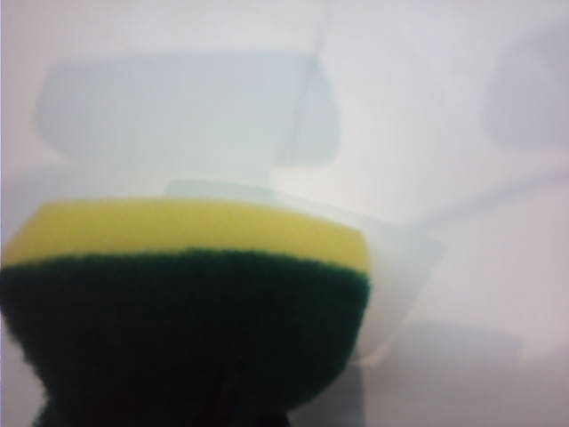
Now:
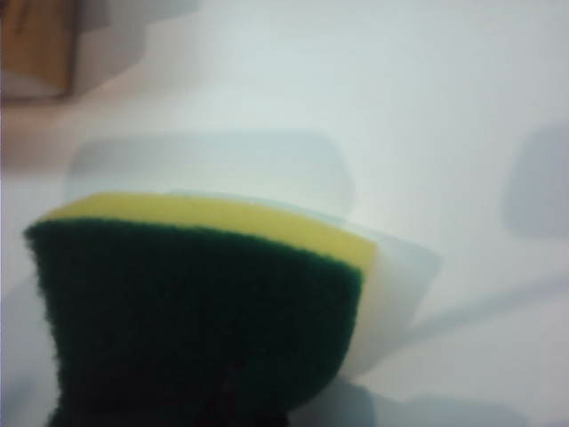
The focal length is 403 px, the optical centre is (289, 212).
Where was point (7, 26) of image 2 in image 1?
out of view
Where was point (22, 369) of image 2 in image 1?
out of view
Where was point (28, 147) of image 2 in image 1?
out of view
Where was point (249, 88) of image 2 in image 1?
out of view
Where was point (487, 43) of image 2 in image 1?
out of view
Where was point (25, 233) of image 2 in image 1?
out of view
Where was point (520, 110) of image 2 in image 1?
out of view
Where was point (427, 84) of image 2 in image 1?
out of view
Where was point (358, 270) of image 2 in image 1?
moved
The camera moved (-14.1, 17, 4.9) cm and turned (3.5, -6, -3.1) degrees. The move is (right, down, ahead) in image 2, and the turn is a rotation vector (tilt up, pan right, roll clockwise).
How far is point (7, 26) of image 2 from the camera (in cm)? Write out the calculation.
Match in image 1: out of view, so can't triangulate
Depth by eye ≈ 10.6 cm
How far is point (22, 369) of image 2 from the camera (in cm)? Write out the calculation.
Match in image 1: out of view, so can't triangulate
Depth by eye ≈ 12.5 cm
